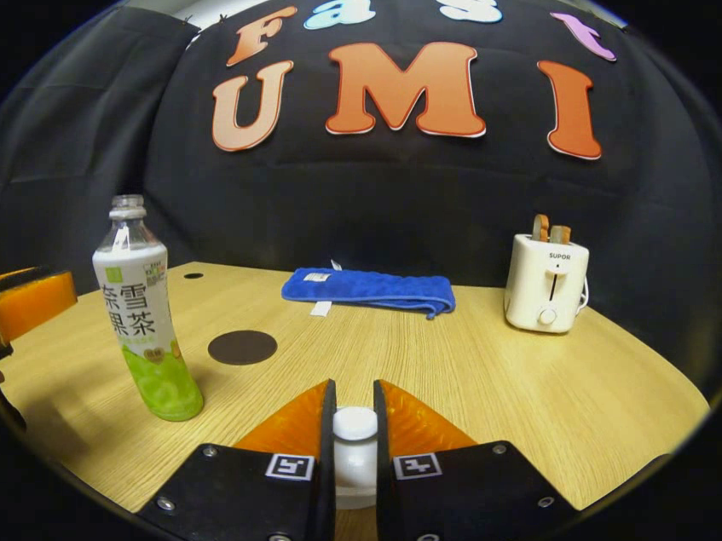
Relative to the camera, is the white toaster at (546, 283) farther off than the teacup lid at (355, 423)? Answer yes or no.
Yes
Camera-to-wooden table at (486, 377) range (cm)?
That's 26.1 cm.
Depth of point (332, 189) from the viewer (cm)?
Approximately 60.5 cm.
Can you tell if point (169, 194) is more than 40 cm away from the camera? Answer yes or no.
Yes
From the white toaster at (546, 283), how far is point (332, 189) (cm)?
Roughly 49.2 cm in a straight line.
